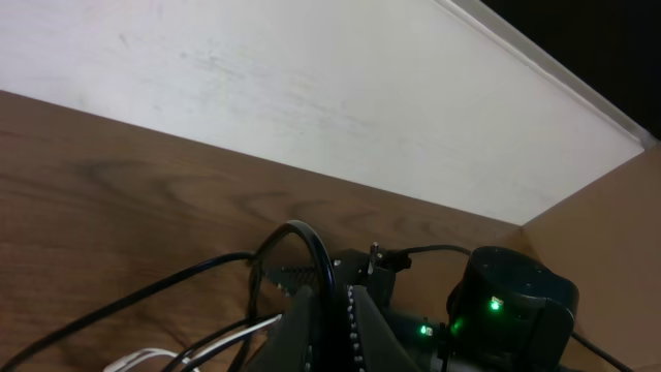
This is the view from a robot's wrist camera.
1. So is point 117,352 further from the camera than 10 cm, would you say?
yes
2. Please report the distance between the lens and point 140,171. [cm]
46.2 cm
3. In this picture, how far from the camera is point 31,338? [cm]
30.2 cm
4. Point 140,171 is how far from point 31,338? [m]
0.226 m
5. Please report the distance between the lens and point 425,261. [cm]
67.9 cm
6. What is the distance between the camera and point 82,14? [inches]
14.8 in
